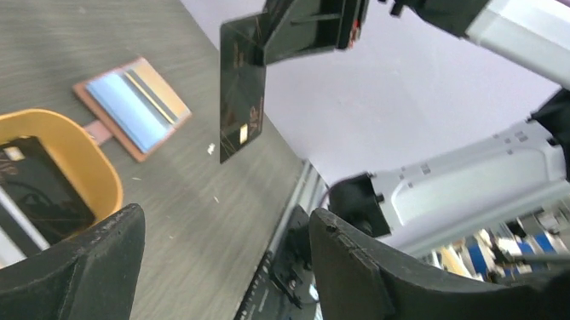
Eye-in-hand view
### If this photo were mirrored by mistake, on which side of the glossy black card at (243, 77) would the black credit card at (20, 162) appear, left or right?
right

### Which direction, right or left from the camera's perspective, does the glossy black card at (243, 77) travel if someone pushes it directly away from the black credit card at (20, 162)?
right

